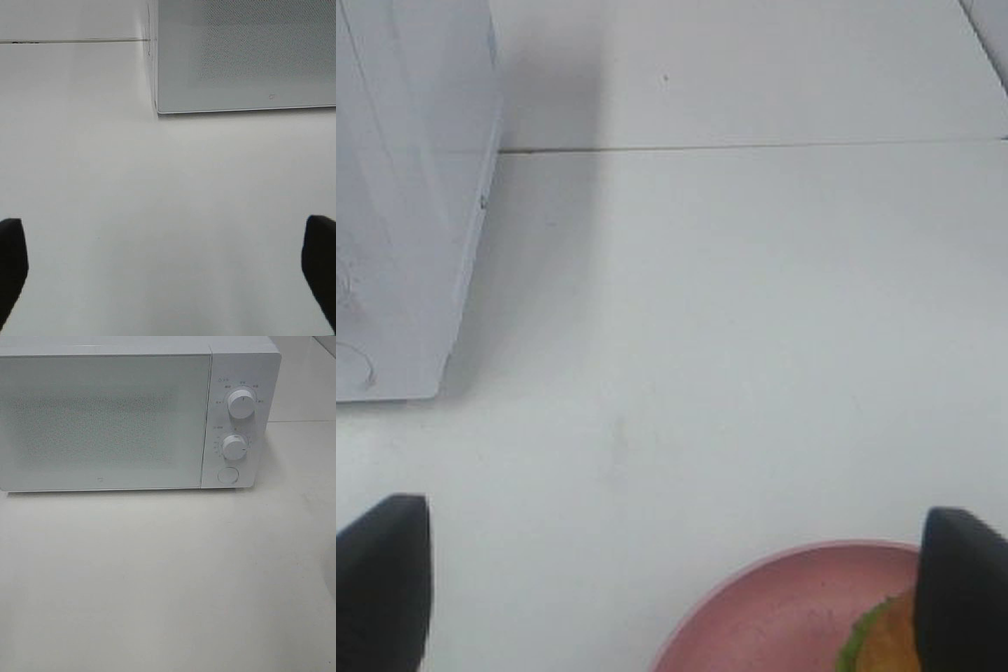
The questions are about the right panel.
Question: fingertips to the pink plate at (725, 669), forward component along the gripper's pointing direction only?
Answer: 18.7 centimeters.

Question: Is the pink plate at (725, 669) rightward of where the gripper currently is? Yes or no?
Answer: Yes.

